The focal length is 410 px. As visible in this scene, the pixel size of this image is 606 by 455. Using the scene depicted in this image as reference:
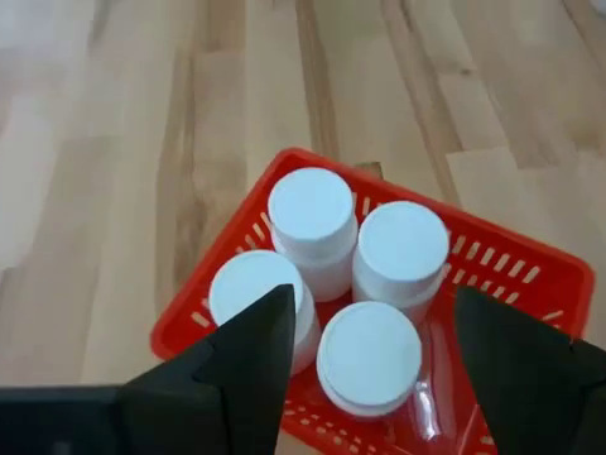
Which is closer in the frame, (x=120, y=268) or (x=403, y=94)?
(x=120, y=268)

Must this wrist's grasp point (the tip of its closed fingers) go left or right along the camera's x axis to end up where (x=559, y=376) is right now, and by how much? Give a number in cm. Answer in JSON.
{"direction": "right", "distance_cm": 2.0}

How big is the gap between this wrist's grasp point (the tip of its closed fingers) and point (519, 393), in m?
0.04

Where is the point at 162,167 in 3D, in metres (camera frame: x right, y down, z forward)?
(-0.093, -0.040, 0.283)

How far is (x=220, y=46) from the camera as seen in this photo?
33.8 centimetres

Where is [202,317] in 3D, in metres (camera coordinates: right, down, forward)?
(-0.042, 0.038, 0.176)

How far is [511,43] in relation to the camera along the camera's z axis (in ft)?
1.01

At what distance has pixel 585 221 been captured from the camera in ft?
0.75

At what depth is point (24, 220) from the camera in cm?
27.3

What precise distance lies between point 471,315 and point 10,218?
29.2 centimetres

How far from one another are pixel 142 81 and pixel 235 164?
4.58 inches

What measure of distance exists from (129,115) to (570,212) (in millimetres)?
306

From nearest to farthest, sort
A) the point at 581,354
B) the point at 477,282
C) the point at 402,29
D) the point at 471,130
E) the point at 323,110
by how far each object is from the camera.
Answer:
the point at 581,354 < the point at 477,282 < the point at 471,130 < the point at 323,110 < the point at 402,29

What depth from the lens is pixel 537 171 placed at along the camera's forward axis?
251mm

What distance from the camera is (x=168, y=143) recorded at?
0.962 ft

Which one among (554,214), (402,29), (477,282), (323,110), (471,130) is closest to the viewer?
(477,282)

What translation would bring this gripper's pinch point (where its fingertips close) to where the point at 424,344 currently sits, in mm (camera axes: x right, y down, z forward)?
(43, 40, 98)

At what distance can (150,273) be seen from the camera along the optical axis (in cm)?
24.5

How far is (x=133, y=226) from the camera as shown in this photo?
0.861 ft

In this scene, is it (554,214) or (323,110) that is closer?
(554,214)

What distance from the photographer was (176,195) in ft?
0.89

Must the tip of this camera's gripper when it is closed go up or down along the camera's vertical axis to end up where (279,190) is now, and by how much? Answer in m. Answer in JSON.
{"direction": "up", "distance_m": 0.036}

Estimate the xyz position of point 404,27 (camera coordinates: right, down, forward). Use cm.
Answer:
(8.4, -16.4, 32.9)

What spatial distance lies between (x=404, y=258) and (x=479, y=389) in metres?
0.07

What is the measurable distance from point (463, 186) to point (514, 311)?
0.18 metres

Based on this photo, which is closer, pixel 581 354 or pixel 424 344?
pixel 581 354

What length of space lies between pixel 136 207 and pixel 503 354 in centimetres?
24.4
